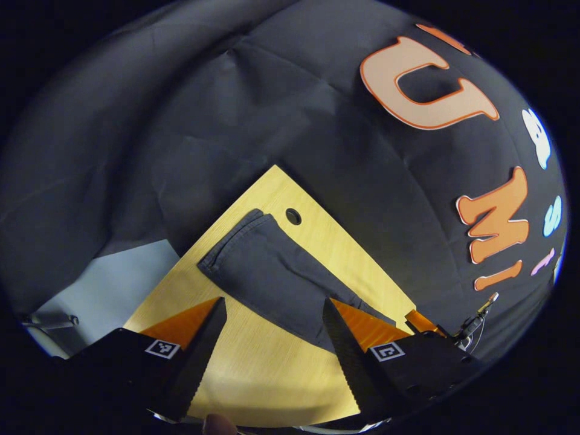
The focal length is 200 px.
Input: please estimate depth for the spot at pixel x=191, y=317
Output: Approximately 0.103m.
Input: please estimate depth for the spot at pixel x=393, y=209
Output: Approximately 0.561m.
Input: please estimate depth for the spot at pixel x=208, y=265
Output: Approximately 0.303m.
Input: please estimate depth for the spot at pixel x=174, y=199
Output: Approximately 0.670m.
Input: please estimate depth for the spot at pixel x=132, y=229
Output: Approximately 0.695m.
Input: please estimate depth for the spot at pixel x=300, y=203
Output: Approximately 0.616m.
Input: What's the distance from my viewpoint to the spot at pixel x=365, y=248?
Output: The camera is 0.741m from the spot at pixel x=365, y=248.
